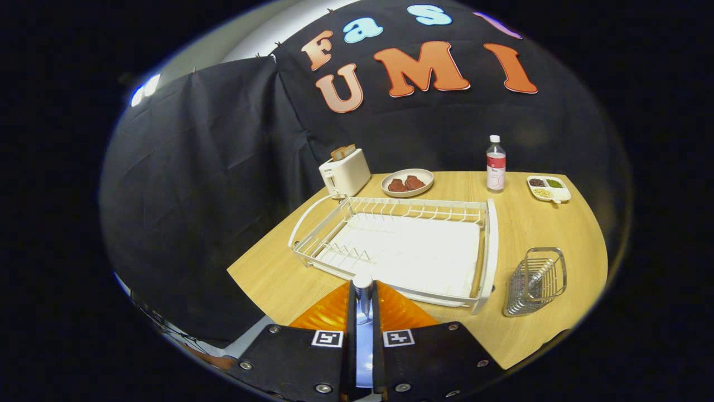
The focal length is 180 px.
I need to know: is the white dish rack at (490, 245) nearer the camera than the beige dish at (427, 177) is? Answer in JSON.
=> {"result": true}
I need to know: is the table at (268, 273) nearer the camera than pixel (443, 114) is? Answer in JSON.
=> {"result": true}
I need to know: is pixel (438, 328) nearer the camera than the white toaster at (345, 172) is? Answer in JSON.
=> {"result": true}
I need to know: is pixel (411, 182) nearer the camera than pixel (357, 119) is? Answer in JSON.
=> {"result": true}
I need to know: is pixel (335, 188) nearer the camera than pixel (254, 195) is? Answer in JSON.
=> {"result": true}
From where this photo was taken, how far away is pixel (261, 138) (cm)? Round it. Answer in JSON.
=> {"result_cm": 82}
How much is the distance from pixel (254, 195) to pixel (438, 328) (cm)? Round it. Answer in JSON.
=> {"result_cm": 101}
